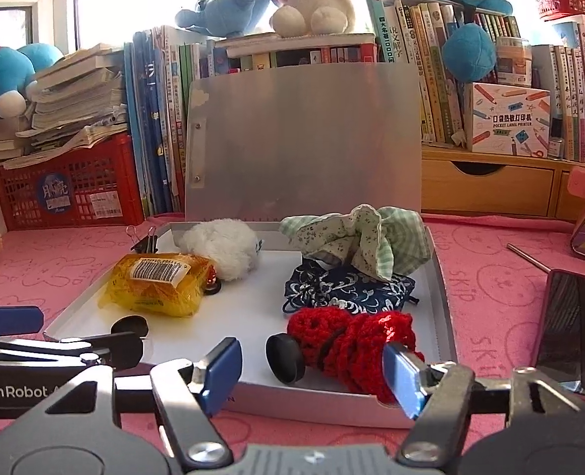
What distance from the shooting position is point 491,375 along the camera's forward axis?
0.705 feet

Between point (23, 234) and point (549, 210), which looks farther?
point (23, 234)

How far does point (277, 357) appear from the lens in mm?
222

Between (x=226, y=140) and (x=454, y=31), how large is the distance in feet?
1.13

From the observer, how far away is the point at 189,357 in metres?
0.26

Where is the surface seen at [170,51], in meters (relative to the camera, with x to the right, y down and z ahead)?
(-0.179, -0.268, 0.464)

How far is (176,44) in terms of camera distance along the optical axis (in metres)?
0.47

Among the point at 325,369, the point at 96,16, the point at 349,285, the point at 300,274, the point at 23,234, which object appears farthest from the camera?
the point at 96,16

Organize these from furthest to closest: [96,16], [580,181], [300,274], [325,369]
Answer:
[96,16] > [580,181] > [300,274] > [325,369]

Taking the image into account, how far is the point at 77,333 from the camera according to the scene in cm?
26.7

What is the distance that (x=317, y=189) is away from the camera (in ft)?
1.53

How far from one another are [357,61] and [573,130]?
1.066 ft

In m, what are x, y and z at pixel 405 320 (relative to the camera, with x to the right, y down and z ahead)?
(0.062, 0.045, 0.193)

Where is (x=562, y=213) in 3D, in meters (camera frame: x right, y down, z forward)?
(0.384, -0.040, 0.424)

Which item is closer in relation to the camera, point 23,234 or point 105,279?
point 105,279

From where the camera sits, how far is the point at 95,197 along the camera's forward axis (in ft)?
1.78

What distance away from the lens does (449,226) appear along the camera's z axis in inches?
17.62

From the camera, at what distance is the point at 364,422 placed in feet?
0.61

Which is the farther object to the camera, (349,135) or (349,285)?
(349,135)

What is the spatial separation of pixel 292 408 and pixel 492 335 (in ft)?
0.56

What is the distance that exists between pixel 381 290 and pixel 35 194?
0.64 metres

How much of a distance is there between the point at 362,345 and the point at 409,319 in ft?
0.10

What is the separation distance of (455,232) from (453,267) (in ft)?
0.30
